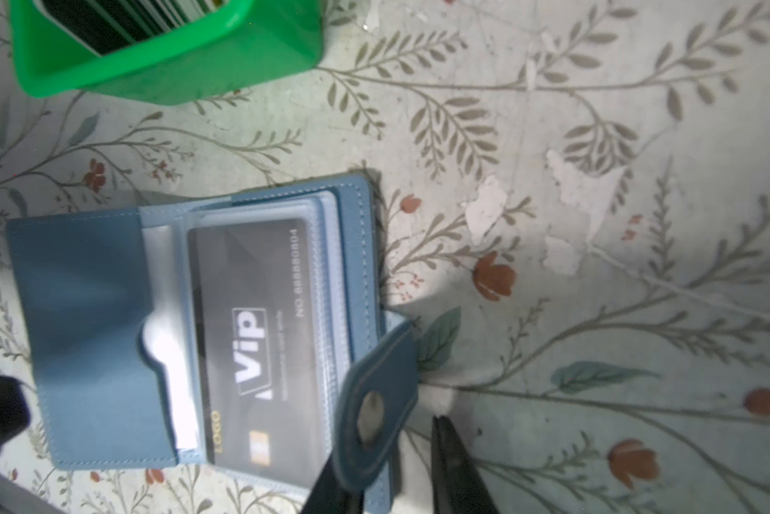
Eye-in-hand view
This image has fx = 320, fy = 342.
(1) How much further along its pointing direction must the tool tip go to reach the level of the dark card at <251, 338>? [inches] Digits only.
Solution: 1.1
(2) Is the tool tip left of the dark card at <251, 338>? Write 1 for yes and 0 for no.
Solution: 0
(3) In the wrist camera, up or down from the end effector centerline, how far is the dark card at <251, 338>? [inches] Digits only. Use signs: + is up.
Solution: 0.4
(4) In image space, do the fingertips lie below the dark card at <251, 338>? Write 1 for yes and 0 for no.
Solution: 1
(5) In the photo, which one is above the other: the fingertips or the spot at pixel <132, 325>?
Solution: the spot at pixel <132, 325>
